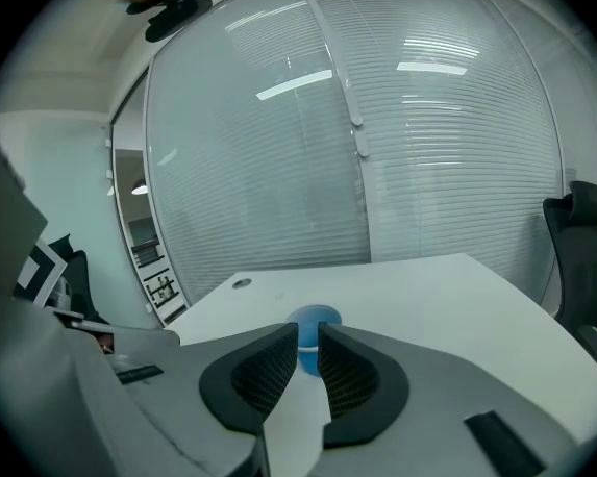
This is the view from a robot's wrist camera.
What depth would a depth sensor at the camera report for the cup at x=315, y=317? Answer in mm.
187 millimetres

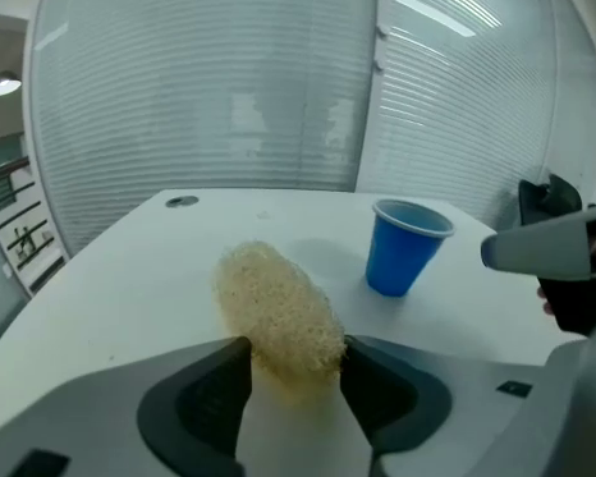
What depth would a depth sensor at the camera report for the sponge at x=279, y=306? Answer in mm.
88 millimetres

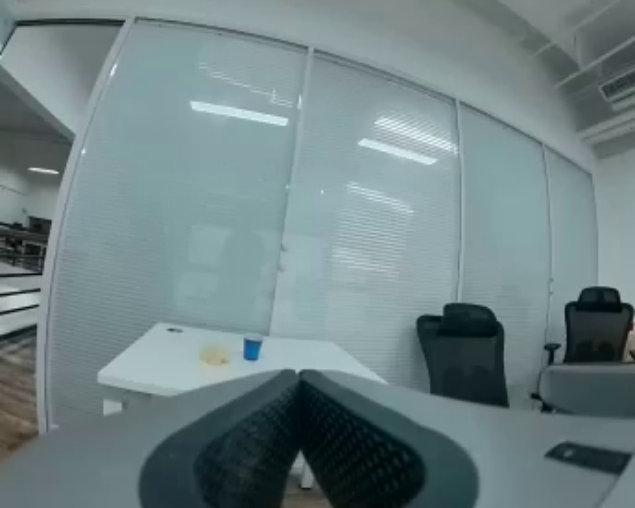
What depth would a depth sensor at the camera report for the small blue cup at x=253, y=350? Answer in mm.
850 millimetres

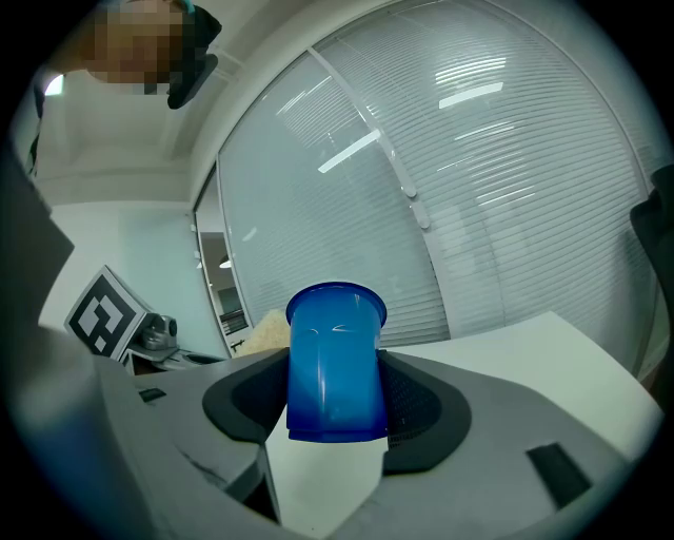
What depth would a depth sensor at the camera report for the spot at pixel x=441, y=289? Answer in mm.
380 millimetres

